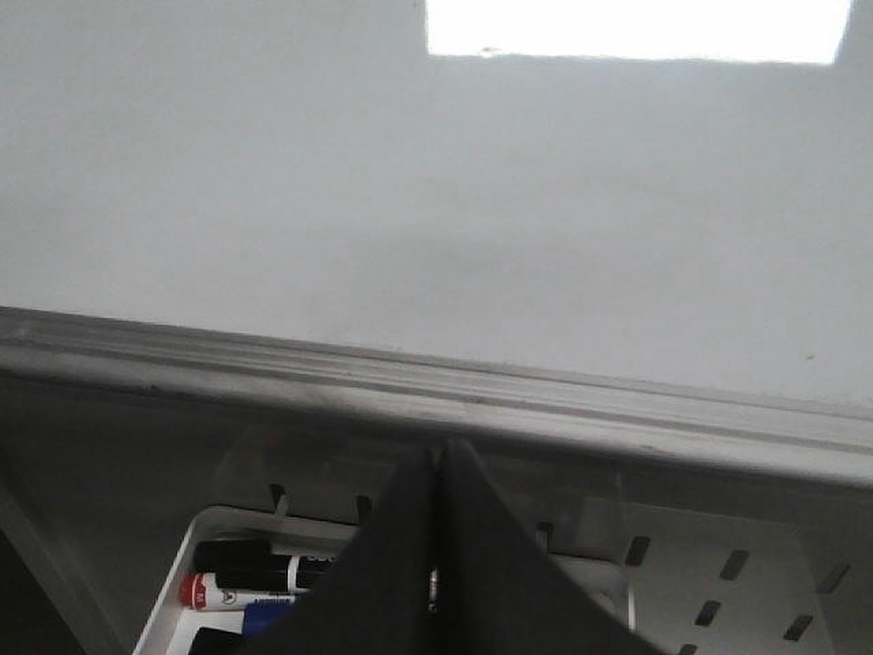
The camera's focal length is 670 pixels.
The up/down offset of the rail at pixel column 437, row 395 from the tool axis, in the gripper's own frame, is 24 mm down.
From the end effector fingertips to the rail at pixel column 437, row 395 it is 88 mm.
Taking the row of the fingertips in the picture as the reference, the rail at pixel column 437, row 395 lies above it.
